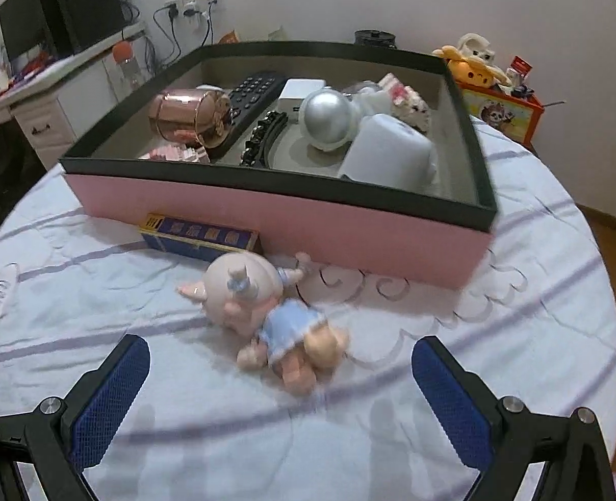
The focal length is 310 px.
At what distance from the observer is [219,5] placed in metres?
0.847

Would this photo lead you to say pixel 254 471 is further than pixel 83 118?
No

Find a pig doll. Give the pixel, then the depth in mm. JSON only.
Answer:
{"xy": [263, 308], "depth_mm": 138}

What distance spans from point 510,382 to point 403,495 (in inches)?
3.06

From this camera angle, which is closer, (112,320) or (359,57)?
(112,320)

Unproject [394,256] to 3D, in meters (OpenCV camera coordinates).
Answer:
(0.045, 0.003, 0.159)

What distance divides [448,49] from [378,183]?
81.6cm

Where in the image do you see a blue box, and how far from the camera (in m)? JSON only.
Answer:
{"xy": [200, 240], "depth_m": 0.170}

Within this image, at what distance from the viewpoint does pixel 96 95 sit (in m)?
0.802

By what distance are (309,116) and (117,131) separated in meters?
0.165

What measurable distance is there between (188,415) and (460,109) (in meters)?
0.261

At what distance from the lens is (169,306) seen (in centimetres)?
16.2

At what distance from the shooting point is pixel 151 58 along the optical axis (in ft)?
3.299

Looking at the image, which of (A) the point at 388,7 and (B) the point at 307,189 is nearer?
(B) the point at 307,189

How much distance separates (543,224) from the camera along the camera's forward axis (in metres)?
0.191

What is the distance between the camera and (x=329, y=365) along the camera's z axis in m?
0.132

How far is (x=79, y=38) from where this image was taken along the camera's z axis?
2.181ft

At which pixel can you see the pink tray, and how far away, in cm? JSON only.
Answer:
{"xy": [284, 217], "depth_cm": 15.8}

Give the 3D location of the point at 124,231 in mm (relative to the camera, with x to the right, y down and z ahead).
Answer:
(-130, -13, 196)

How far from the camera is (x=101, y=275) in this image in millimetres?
174
